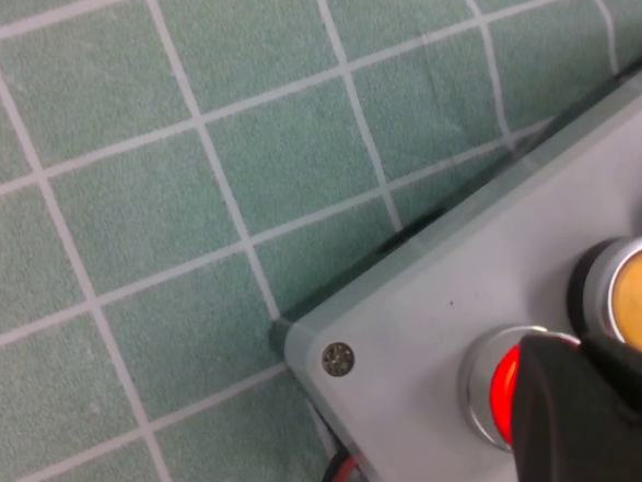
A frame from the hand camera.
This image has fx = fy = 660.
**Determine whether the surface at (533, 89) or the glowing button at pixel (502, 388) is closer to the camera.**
The glowing button at pixel (502, 388).

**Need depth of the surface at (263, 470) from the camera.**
Approx. 19.6cm.

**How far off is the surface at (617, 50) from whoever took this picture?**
Approx. 22.7cm.

